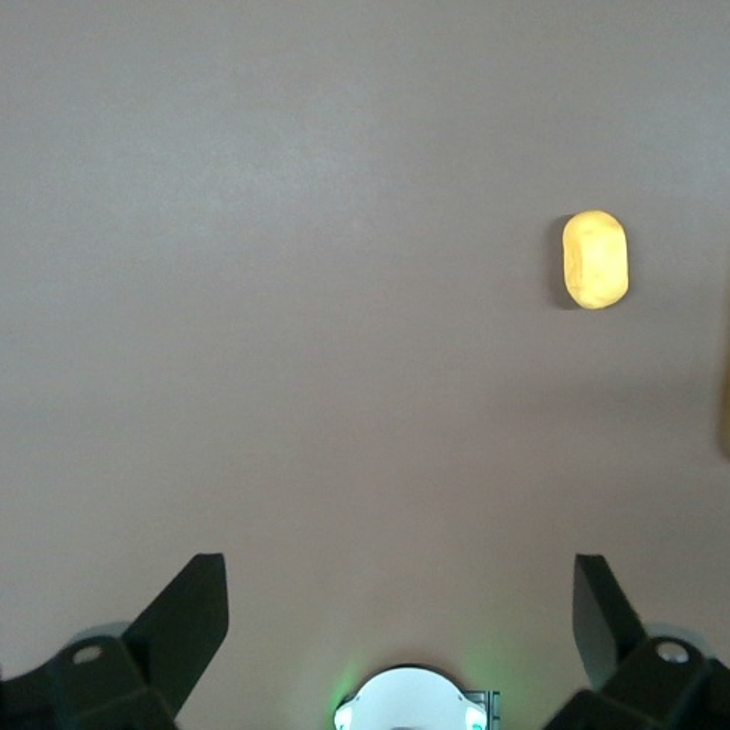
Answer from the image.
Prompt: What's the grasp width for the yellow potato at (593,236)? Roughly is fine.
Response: around 55 mm

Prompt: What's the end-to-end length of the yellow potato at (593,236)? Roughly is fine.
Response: around 89 mm

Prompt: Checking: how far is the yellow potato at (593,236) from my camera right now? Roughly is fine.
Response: around 530 mm

